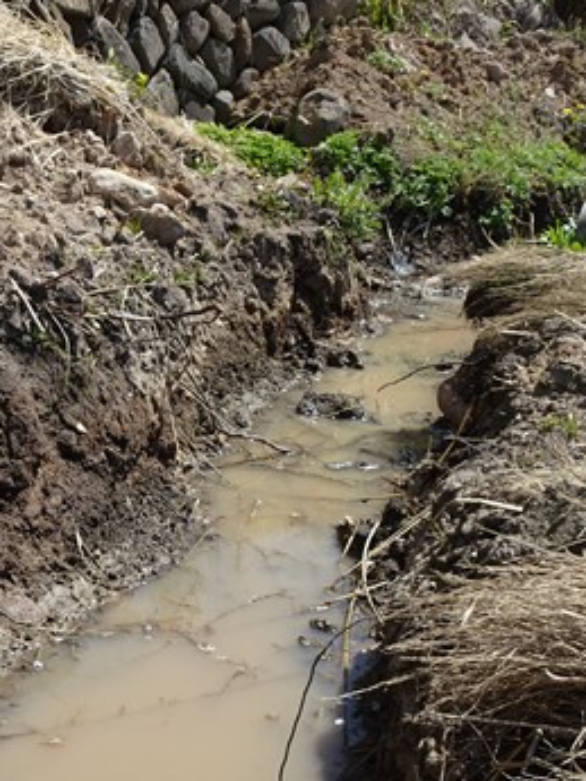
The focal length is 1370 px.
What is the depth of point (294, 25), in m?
9.938
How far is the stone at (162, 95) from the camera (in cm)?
872.7
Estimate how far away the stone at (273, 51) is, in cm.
972.7
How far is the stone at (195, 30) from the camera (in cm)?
916.4
